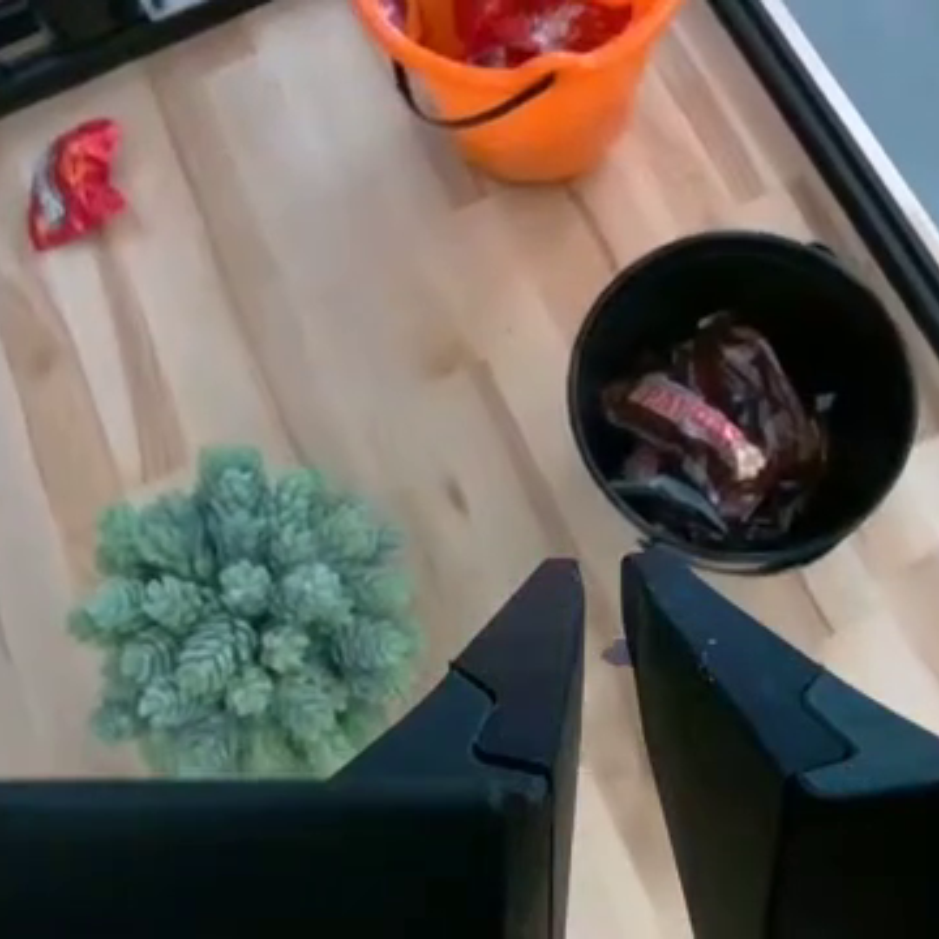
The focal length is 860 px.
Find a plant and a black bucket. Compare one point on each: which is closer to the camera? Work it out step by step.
Plant: pixel (246, 614), depth ~ 33.4 cm
Black bucket: pixel (755, 275), depth ~ 39.5 cm
Depths: 33.4 < 39.5
Answer: plant
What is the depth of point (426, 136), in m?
0.535
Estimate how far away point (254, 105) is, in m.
0.549
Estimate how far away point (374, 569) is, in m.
0.369
